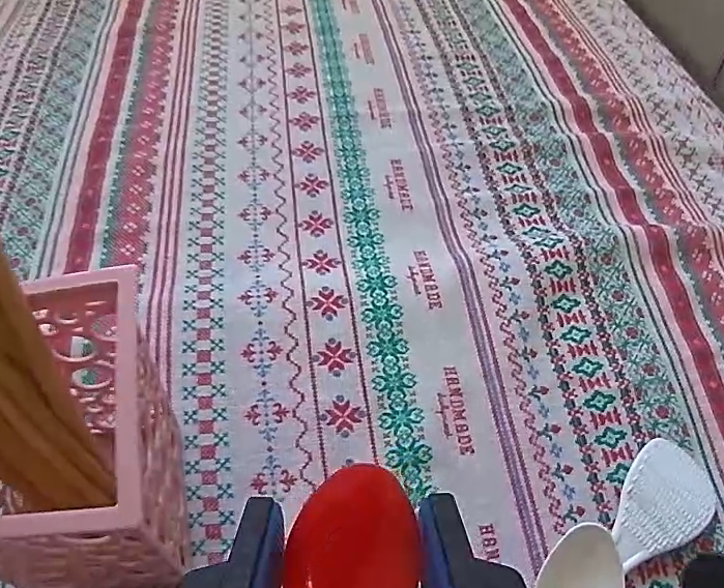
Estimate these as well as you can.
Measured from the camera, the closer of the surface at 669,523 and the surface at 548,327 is the surface at 669,523.
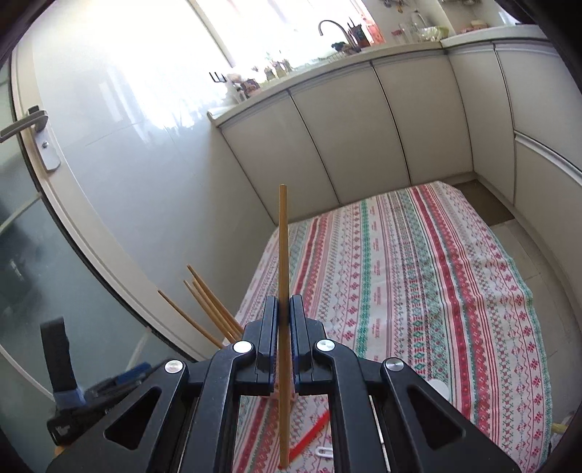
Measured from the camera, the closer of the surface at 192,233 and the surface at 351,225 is the surface at 351,225.
